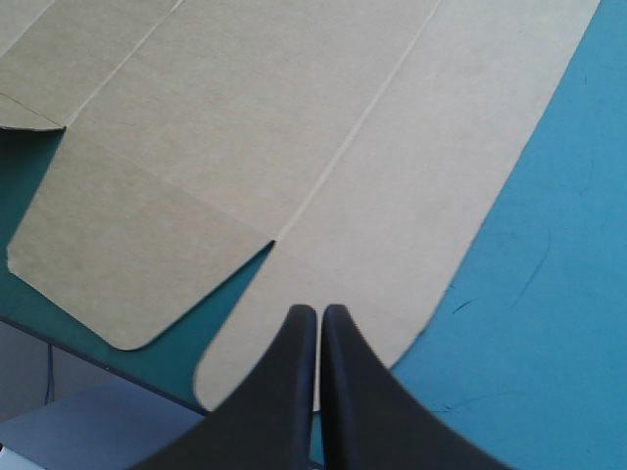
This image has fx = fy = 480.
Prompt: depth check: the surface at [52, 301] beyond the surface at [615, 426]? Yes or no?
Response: yes

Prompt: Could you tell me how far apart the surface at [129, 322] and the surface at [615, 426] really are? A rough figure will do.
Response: 10 inches

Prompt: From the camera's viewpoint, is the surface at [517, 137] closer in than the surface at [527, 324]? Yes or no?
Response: no

